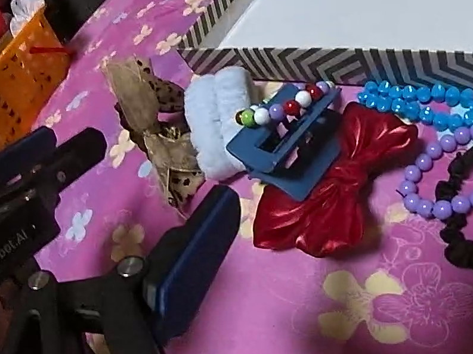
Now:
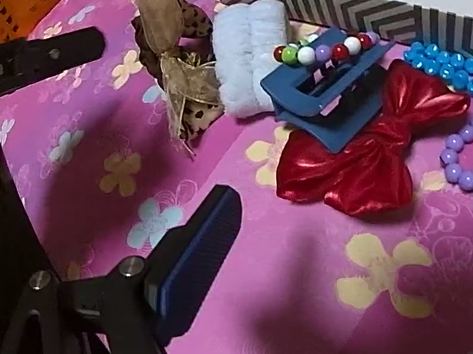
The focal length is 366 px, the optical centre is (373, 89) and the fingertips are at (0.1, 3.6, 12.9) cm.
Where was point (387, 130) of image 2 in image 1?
[343, 173]
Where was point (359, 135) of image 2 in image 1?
[322, 181]
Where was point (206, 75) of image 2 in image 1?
[186, 146]
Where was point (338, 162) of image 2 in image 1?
[305, 208]
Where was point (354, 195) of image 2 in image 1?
[317, 238]
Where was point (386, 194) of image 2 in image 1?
[341, 234]
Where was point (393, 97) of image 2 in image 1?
[349, 140]
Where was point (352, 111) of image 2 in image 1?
[311, 159]
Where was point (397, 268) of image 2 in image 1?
[371, 299]
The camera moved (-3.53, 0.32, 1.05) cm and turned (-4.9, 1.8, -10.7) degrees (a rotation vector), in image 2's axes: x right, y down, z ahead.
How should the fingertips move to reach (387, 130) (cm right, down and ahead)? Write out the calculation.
In image 1: (343, 173)
Lens distortion: small
Corrected for the turn = (343, 173) rotated by (4.9, -1.8, 10.7) degrees = (320, 133)
Disparity in x = 320 - 387 = -67 px
Pixels from centre = 320 - 373 = -53 px
Depth = (focal length * move right - pixels from centre * move ahead) / disparity = (366 * (-3.53) - (-53) * 1.05) / (-67) = (-1291.98 - (-55.65)) / (-67) = -1236.33 / (-67) = 18.5 cm
Right of the camera = (x - centre x) * depth / focal length = (387 - 373) * 18.5 / 366 = 0.7 cm
Down from the camera = (y - centre y) * depth / focal length = (130 - 89) * 18.5 / 366 = 2.1 cm
From the fingertips = (right, down, depth) - fingertips = (0.7, 2.1, 18.5) - (0.1, 3.6, 12.9) = (0.6, -1.5, 5.6) cm
Would the fingertips close on that exact spot? no
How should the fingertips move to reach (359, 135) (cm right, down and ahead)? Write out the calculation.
In image 1: (322, 181)
Lens distortion: small
Corrected for the turn = (322, 181) rotated by (4.9, -1.8, 10.7) degrees = (298, 137)
Disparity in x = 298 - 359 = -61 px
Pixels from centre = 298 - 373 = -75 px
Depth = (focal length * move right - pixels from centre * move ahead) / disparity = (366 * (-3.53) - (-75) * 1.05) / (-61) = (-1291.98 - (-78.75)) / (-61) = -1213.23 / (-61) = 19.9 cm
Right of the camera = (x - centre x) * depth / focal length = (359 - 373) * 19.9 / 366 = -0.8 cm
Down from the camera = (y - centre y) * depth / focal length = (135 - 89) * 19.9 / 366 = 2.5 cm
From the fingertips = (right, down, depth) - fingertips = (-0.8, 2.5, 19.9) - (0.1, 3.6, 12.9) = (-0.9, -1.1, 7.0) cm
Would the fingertips close on that exact spot? no
